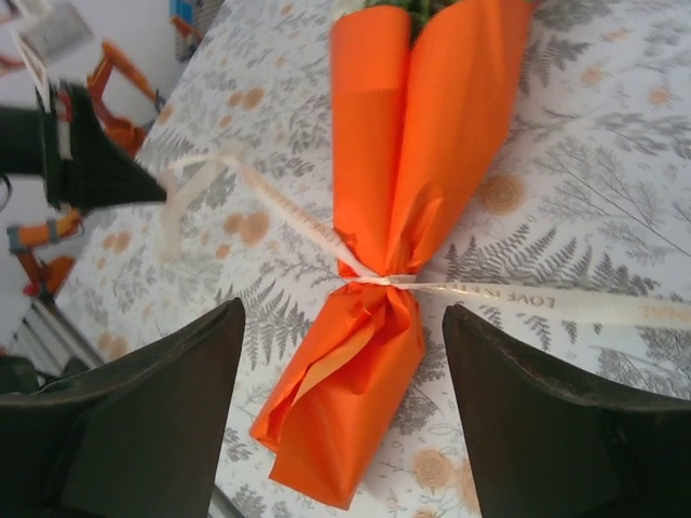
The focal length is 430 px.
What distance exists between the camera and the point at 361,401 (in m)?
0.307

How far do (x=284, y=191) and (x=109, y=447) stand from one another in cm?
46.9

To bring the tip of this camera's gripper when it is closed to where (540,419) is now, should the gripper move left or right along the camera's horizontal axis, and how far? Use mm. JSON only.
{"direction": "right", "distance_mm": 37}

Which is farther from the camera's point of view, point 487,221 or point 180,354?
point 487,221

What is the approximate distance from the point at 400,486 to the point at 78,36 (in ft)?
1.382

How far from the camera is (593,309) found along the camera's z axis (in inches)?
12.28

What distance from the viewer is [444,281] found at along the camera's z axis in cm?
37.8

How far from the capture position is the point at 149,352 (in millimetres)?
96

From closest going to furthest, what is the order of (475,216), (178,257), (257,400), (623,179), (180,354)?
(180,354) → (623,179) → (475,216) → (257,400) → (178,257)

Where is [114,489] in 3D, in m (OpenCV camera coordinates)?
(-0.039, 0.039, 0.071)

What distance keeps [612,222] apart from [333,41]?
295mm

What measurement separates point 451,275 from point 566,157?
14.0 cm

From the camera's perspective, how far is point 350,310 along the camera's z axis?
1.106 feet

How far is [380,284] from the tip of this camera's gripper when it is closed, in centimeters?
20.4

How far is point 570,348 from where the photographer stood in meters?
0.311

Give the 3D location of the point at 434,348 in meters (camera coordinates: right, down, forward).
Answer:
(0.074, 0.077, 0.362)

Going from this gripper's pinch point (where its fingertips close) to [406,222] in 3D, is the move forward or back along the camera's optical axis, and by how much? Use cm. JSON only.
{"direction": "forward", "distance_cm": 18.6}

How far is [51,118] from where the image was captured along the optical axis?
0.317m

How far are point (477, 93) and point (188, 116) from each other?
531 millimetres

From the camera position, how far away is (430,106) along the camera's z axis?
329 millimetres

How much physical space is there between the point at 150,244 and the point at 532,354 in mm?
629

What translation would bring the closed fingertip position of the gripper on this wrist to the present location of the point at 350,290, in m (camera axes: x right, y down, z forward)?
(0.004, 0.009, 0.211)

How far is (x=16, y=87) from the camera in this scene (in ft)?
2.134

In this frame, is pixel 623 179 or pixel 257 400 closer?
pixel 623 179

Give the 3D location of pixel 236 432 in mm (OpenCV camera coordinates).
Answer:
(-114, 180, 435)

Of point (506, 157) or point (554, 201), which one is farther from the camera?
point (506, 157)

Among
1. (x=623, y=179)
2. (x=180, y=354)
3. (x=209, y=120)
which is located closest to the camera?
(x=180, y=354)
